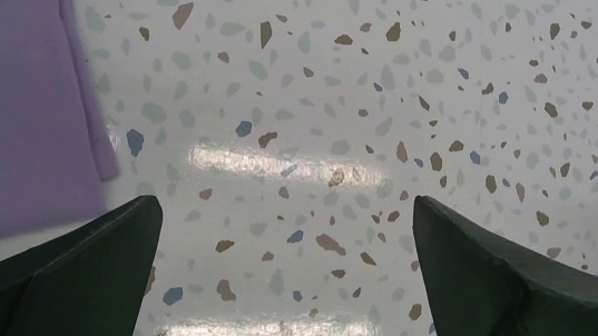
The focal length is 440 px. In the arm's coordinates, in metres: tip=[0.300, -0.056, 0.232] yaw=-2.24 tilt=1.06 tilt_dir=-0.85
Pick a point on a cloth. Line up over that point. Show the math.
Cloth: pixel (30, 157)
Where the gripper would land: (208, 211)
Offset right in the image ≈ -0.126 m
Offset up in the image ≈ 0.035 m
Image right, in the arm's axes = (cos(yaw), sin(yaw)) = (cos(-2.24), sin(-2.24)) = (-0.620, -0.784)
Image up, in the arm's axes = (-sin(yaw), cos(yaw)) = (0.784, -0.620)
Move = offset right · image right + offset up · image up = -0.126 · (-0.620, -0.784) + 0.035 · (0.784, -0.620) = (0.106, 0.077) m
New position = tip + move = (0.300, -0.056) + (0.106, 0.077) = (0.406, 0.021) m
Length of the move = √(0.106² + 0.077²) = 0.131 m
Lined up already (within 0.02 m)? 0.131 ≥ 0.02, so no
